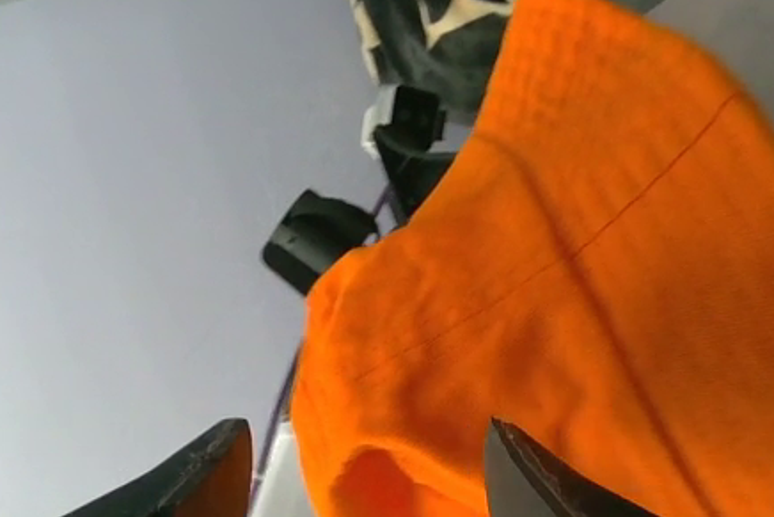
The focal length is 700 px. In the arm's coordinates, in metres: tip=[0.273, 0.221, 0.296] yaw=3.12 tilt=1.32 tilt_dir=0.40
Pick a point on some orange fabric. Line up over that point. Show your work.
Orange fabric: at (623, 279)
Spot straight below the gripper: (756, 325)
Offset right in the picture ≈ -0.024 m
Offset up in the picture ≈ -0.017 m (measured parallel to the ground, though from here the point appears above the landing spot)
Picture right, in the arm's axes = (cos(yaw), sin(yaw)) = (cos(3.12), sin(3.12)) = (-1.000, 0.022)
Picture up, in the arm's axes = (-sin(yaw), cos(yaw)) = (-0.022, -1.000)
Move = offset right × picture right + offset up × picture up = -0.024 × (-1.000, 0.022) + (-0.017) × (-0.022, -1.000) = (0.024, 0.016) m
New position = tip + move = (0.273, 0.221) + (0.024, 0.016) = (0.297, 0.237) m
Distance to move = √(0.024² + 0.016²) = 0.029 m
Lined up already (within 0.02 m)? 0.029 ≥ 0.02, so no
